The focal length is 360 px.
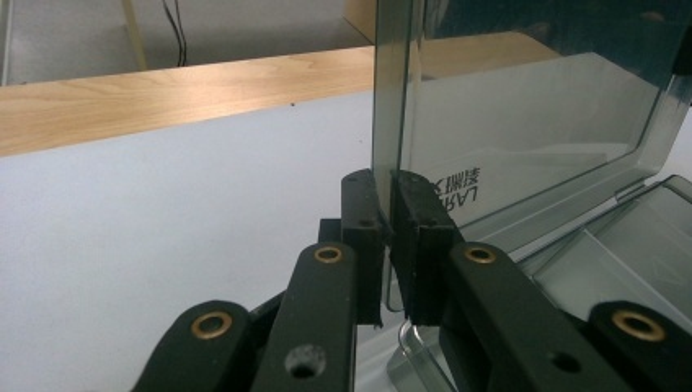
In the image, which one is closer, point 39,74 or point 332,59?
point 332,59

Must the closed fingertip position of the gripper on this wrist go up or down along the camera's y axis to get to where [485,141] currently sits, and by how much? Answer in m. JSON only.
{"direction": "up", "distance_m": 0.026}

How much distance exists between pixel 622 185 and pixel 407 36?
0.648 ft

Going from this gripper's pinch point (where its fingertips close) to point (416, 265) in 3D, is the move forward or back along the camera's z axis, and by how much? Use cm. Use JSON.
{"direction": "back", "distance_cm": 3.1}

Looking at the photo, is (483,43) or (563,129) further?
(563,129)

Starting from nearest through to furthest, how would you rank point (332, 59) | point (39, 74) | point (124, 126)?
point (124, 126)
point (332, 59)
point (39, 74)

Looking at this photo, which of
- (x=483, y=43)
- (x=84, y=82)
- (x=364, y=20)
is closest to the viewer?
(x=483, y=43)

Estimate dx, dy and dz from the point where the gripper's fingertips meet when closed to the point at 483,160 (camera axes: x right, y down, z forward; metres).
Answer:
(0.052, -0.018, 0.048)

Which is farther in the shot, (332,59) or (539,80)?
(332,59)

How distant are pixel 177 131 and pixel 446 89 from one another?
0.524 feet

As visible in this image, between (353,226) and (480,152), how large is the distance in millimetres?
98

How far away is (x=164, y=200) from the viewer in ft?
0.576

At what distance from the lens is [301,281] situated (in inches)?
2.60

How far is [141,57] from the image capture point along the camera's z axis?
1320mm

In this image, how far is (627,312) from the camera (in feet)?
0.199

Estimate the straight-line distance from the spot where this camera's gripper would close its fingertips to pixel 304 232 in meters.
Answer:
0.074

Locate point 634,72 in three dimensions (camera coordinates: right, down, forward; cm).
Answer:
(15.5, -6.7, 18.9)

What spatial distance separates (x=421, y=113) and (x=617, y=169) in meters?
0.157

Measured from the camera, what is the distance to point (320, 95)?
0.302m

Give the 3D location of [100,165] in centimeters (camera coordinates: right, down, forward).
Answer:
(-12.8, -1.6, 18.3)

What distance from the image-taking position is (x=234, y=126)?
0.729 ft

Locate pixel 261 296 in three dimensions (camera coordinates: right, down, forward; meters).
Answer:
(-0.036, 0.043, 0.151)

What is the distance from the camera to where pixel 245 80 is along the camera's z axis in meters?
0.297

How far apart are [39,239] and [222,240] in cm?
7.5

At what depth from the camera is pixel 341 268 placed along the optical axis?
0.227ft

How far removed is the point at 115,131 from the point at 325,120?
0.139 metres

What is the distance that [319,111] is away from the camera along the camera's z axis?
0.248m
